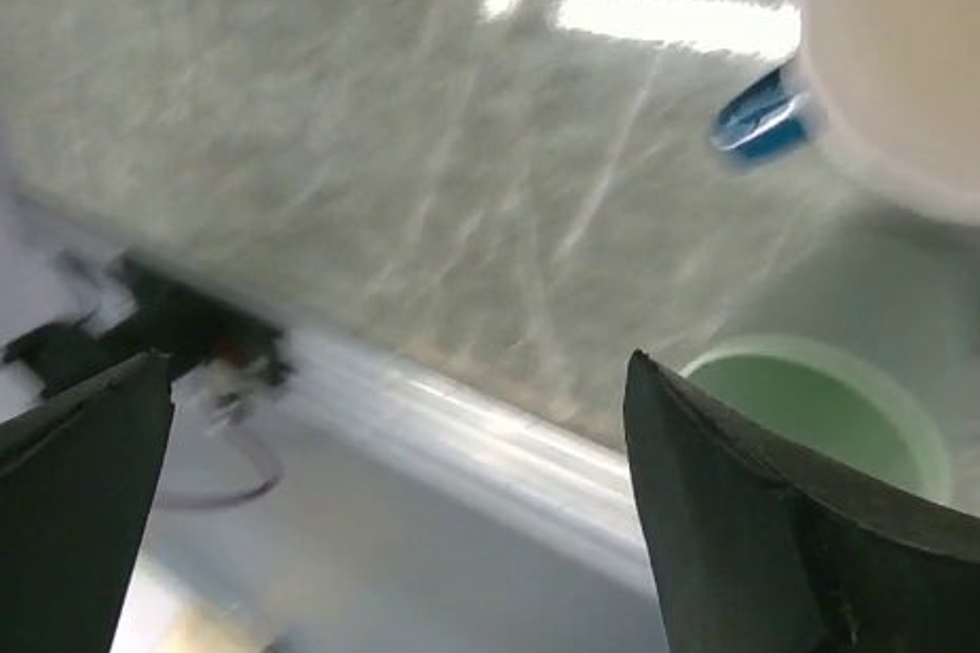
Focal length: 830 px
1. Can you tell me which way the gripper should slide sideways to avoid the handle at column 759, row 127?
left
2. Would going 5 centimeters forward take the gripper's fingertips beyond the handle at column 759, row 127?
No.
